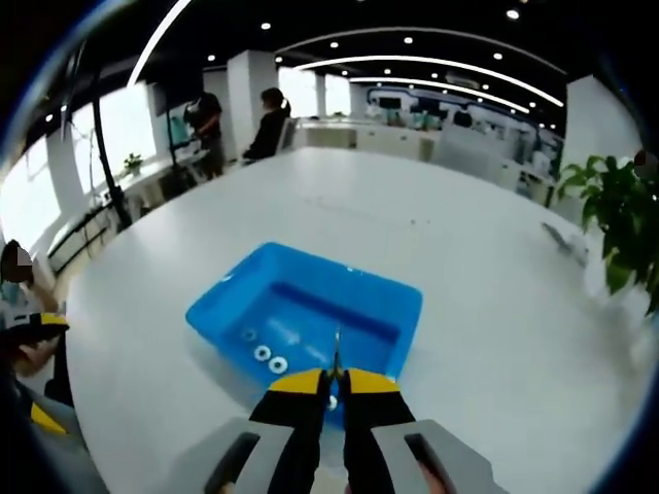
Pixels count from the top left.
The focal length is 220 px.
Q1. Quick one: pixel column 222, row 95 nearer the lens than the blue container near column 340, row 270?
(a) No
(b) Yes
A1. a

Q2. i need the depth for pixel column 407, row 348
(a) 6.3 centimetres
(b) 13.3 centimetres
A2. b

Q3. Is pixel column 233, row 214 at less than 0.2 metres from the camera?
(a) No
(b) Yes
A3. a

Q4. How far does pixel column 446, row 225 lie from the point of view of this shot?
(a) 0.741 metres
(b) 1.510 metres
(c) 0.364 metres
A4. c

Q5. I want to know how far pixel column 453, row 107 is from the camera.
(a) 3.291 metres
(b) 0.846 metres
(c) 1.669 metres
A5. a

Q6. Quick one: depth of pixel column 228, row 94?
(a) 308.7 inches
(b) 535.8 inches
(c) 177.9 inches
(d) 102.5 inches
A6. d

